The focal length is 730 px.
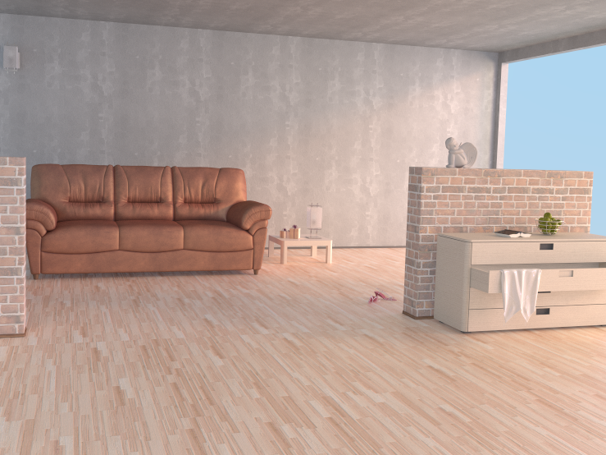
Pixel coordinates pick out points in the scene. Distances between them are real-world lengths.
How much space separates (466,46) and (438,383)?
6005mm

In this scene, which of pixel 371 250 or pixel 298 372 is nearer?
pixel 298 372

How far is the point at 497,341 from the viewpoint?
456 cm

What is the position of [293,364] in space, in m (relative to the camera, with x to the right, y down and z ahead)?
(-0.05, 0.73, 3.92)

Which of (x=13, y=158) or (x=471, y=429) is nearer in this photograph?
(x=471, y=429)

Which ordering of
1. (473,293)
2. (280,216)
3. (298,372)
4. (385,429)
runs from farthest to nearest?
(280,216) → (473,293) → (298,372) → (385,429)

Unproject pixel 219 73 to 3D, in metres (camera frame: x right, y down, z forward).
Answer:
(-0.94, -1.73, 8.13)

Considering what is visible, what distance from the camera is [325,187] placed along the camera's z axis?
8663 millimetres

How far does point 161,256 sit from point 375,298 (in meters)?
1.98

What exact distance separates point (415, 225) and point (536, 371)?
1468mm

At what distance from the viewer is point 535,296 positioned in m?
4.57

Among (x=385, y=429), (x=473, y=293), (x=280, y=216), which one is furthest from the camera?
(x=280, y=216)

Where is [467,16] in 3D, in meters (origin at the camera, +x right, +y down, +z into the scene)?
(1.56, -2.01, 6.91)

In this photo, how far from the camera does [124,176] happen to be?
6969 mm

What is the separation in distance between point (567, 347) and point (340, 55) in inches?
199

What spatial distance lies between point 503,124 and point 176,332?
19.9ft

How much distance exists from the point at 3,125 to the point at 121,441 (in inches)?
220

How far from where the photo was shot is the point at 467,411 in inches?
129

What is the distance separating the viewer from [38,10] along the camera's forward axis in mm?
7155

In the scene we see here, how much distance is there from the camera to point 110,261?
247 inches

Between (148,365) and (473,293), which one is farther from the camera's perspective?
(473,293)

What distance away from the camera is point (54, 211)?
6.53 meters

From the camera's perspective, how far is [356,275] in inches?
270
